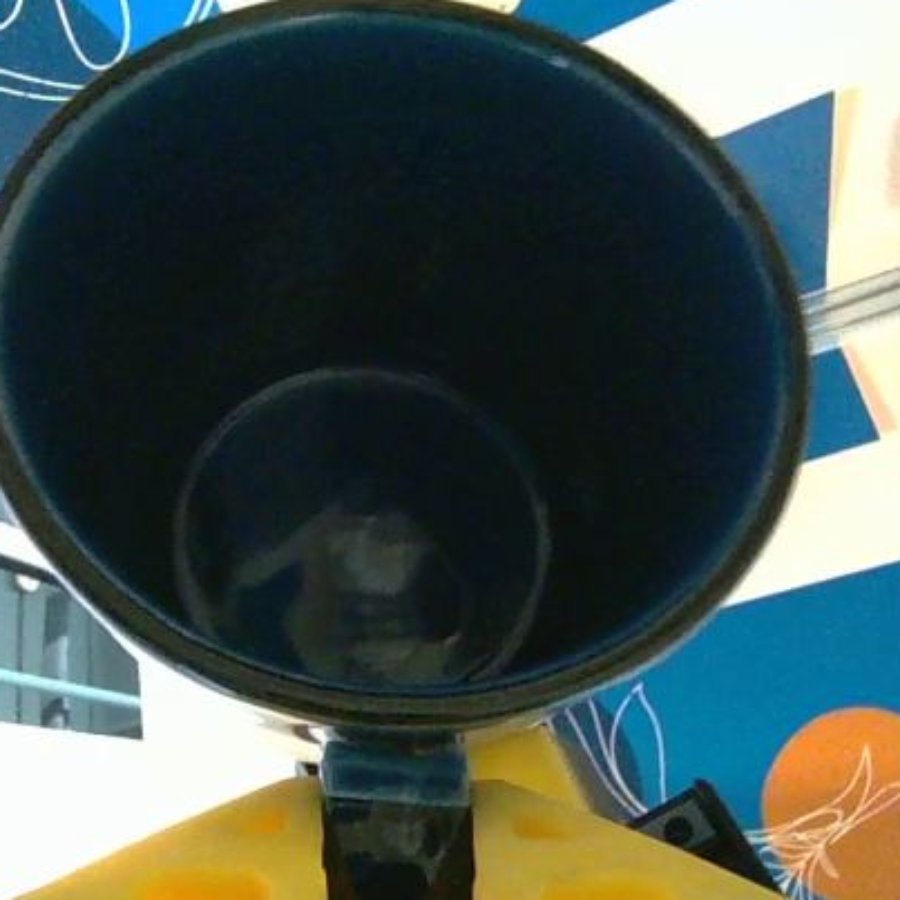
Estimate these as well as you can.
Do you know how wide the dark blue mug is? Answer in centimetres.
~8.3 centimeters

